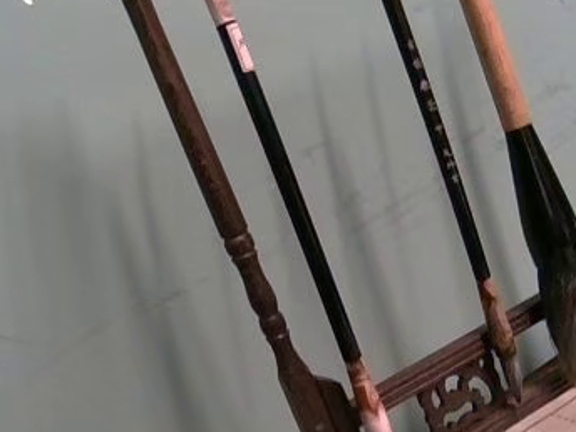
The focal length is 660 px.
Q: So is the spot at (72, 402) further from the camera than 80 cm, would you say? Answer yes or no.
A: no
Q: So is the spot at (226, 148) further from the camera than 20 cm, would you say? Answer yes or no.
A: yes
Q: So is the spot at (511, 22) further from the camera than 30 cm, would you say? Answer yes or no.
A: yes
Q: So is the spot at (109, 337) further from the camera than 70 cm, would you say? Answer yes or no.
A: no
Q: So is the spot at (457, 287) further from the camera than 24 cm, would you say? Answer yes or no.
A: yes
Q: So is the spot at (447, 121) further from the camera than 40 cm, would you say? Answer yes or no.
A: yes
